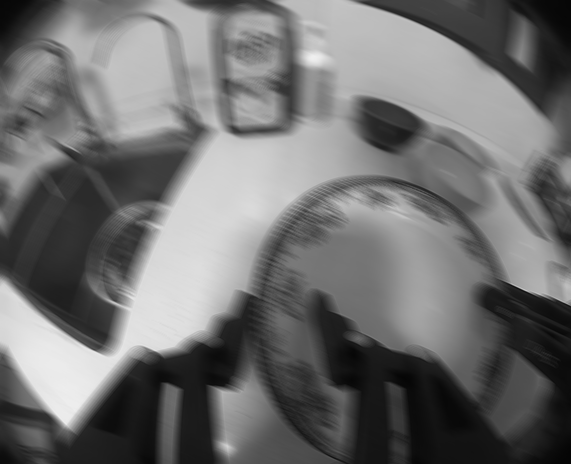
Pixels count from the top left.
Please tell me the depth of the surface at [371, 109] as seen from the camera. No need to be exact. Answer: 30 centimeters.
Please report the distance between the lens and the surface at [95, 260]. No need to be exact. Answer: 34 centimeters.
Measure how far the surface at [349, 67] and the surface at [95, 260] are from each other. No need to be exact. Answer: 63 centimeters.
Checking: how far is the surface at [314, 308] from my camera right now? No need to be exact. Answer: 11 centimeters.
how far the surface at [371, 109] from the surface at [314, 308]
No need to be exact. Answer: 35 centimeters.
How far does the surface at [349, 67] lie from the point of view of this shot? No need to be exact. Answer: 29 centimeters.
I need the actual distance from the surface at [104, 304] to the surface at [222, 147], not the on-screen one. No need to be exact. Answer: 37 centimeters.
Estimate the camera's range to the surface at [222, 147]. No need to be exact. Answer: 30 centimeters.
